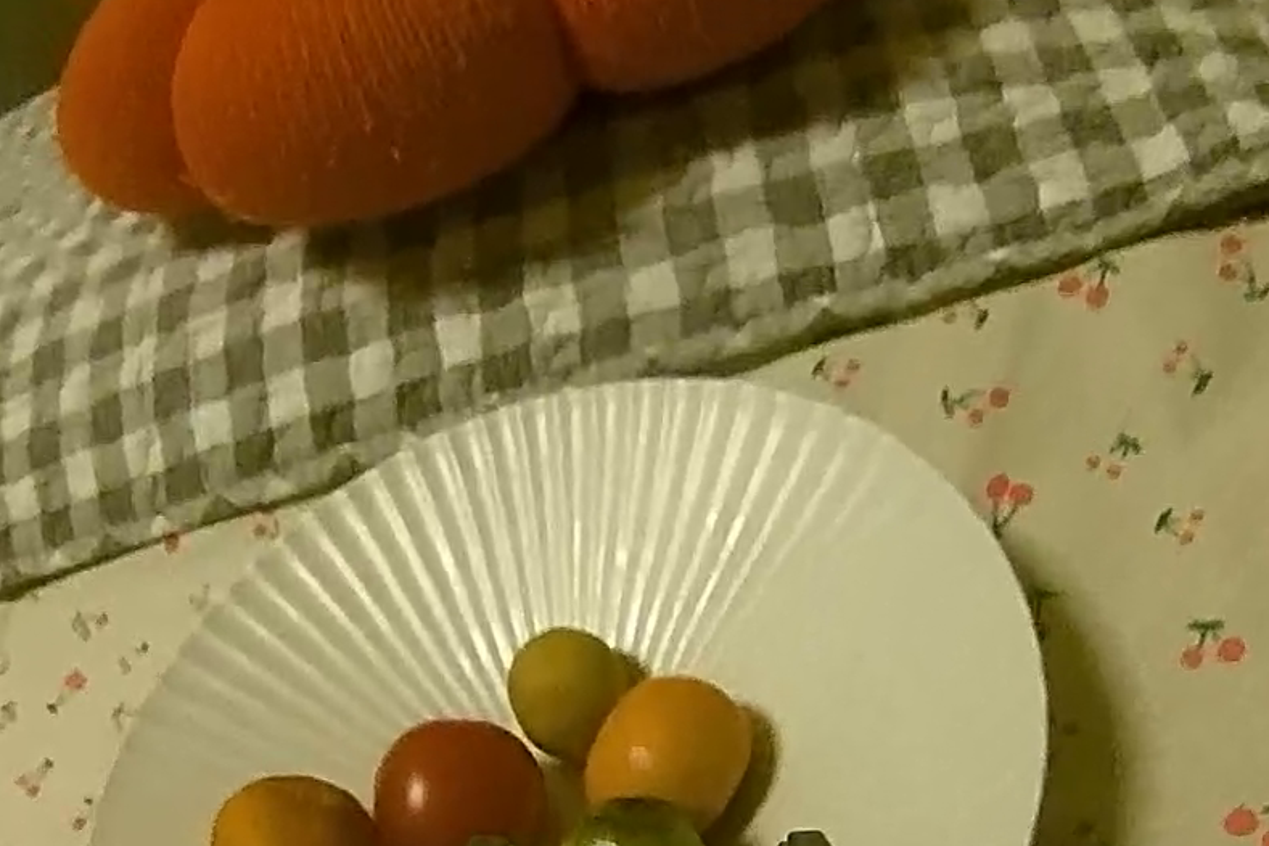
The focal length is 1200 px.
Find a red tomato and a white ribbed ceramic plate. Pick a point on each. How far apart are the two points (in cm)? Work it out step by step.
Red tomato: at (455, 782), depth ≈ 24.2 cm
White ribbed ceramic plate: at (759, 542), depth ≈ 26.5 cm
Offset across the image ≈ 8.1 cm
Depth offset = 26.5 − 24.2 = 2.3 cm
Distance = √(offset across the image² + depth offset²) = √(8.1² + 2.3²) = 8.4 cm
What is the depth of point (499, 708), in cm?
28.3
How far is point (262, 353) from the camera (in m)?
0.375
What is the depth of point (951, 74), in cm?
33.6
